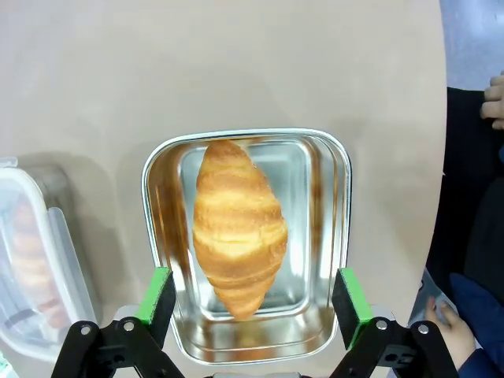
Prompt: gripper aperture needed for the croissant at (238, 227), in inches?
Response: 2.6in.

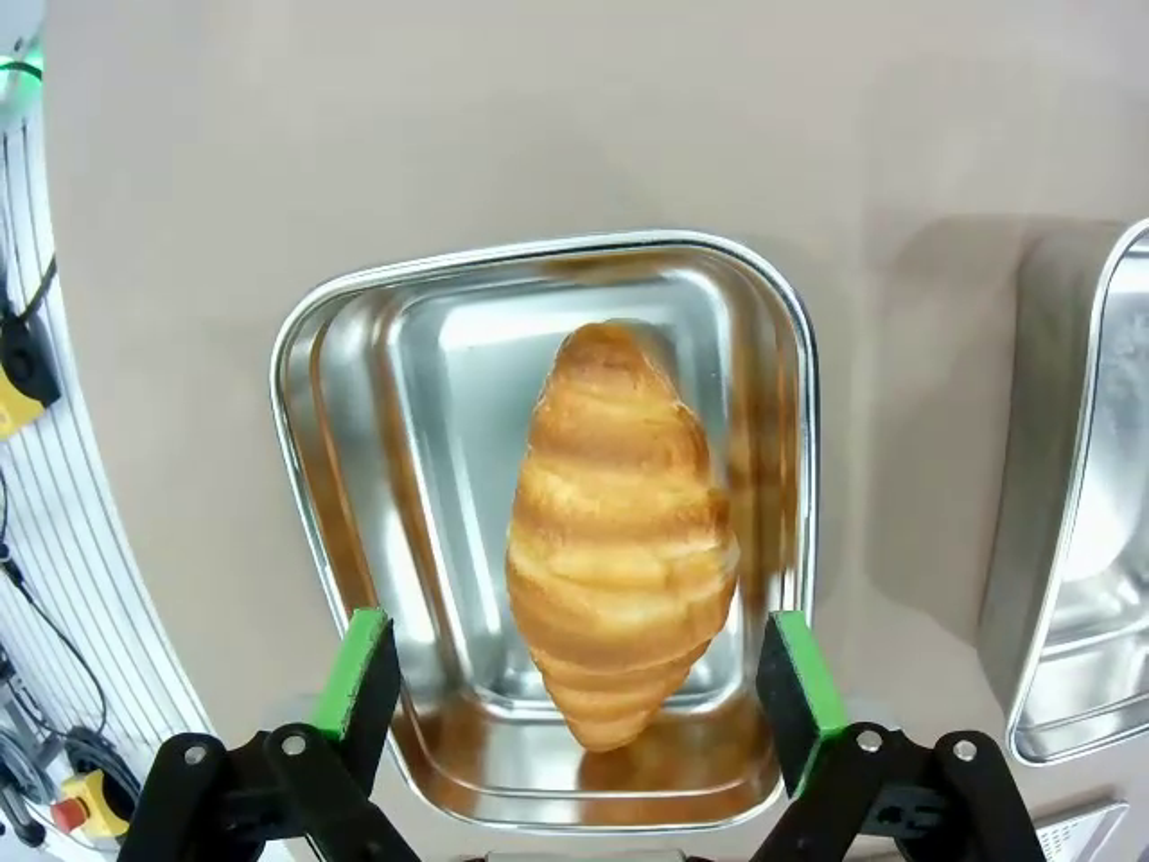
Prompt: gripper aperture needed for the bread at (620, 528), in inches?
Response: 2.5in.

